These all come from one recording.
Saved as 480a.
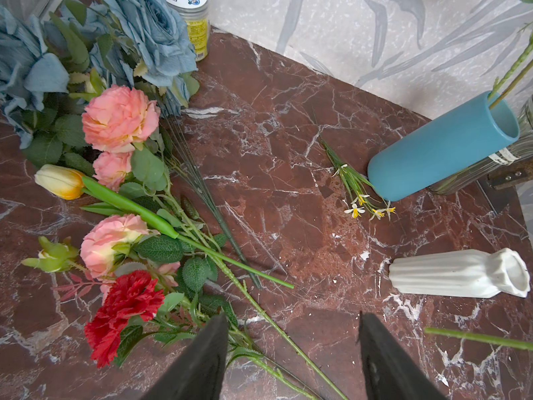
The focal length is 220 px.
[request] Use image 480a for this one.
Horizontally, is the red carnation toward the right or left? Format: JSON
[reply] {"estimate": "left"}
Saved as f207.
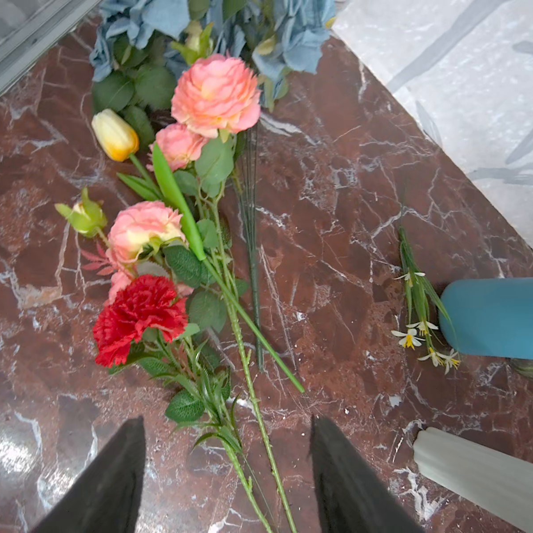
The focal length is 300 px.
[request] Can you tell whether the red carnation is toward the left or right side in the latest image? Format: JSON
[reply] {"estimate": "left"}
